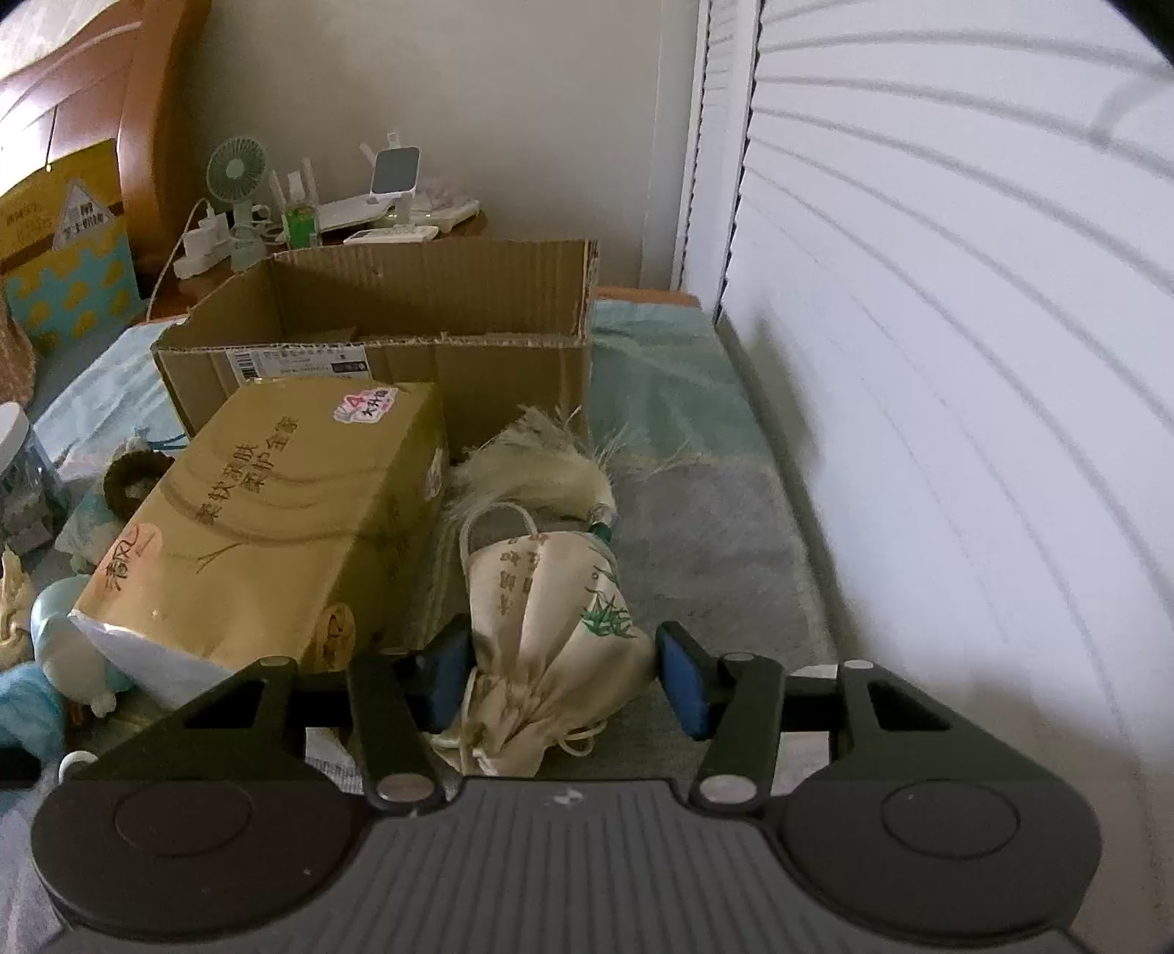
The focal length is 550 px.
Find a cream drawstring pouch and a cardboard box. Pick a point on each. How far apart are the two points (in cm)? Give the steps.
Cream drawstring pouch: pixel (564, 657), depth ≈ 12.1 cm
Cardboard box: pixel (486, 319), depth ≈ 32.7 cm
Difference across the image ≈ 15.9 cm
Depth difference = 32.7 − 12.1 = 20.6 cm
Straight-line distance = √(difference across the image² + depth difference²) = √(15.9² + 20.6²) = 26.0 cm
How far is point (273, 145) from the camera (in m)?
0.719
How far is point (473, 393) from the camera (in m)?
0.217
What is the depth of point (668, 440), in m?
0.263
